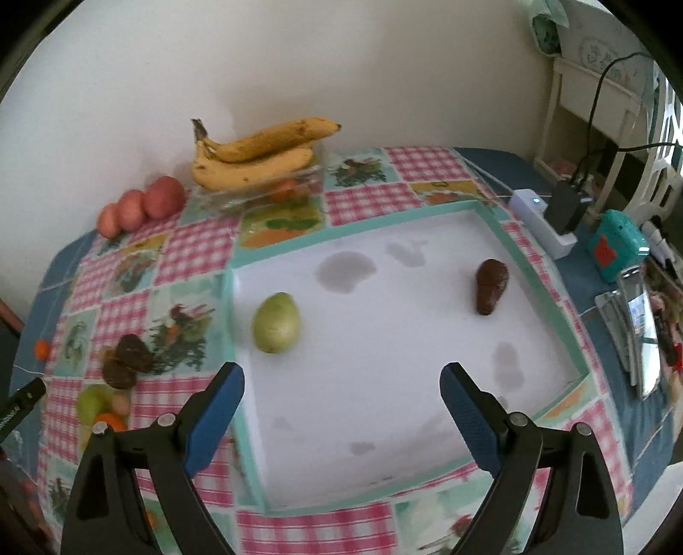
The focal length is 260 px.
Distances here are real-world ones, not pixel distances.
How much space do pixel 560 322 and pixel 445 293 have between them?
0.418 feet

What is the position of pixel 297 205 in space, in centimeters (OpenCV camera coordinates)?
(-5.9, -12.0, 34.2)

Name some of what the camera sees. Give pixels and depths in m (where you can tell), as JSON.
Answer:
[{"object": "clear dish", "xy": [239, 199]}, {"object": "bananas", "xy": [261, 154], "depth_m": 0.318}, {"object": "white tray", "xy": [530, 277], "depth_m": 0.219}, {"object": "dark brown fruit", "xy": [491, 285], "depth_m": 0.211}, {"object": "phone", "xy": [640, 329]}, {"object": "green pear", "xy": [276, 323], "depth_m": 0.199}]

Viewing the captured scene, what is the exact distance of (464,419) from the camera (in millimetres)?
80

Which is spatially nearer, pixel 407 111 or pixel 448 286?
pixel 448 286

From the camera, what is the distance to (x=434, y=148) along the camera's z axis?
1.370ft

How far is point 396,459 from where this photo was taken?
16.5cm

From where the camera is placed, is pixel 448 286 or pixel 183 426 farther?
pixel 448 286

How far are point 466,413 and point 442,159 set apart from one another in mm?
443

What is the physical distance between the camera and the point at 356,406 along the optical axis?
0.627 ft

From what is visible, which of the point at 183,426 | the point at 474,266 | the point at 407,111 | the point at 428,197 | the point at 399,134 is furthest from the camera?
the point at 399,134

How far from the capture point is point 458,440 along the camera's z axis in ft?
0.55

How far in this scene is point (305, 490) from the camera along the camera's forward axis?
6.15 inches

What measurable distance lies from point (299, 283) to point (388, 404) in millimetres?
142

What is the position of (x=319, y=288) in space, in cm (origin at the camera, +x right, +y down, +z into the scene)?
(-2.0, -0.5, 25.5)

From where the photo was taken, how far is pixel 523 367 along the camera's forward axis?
0.19 m

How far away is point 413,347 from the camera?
213 millimetres

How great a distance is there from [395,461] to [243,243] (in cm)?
28.3
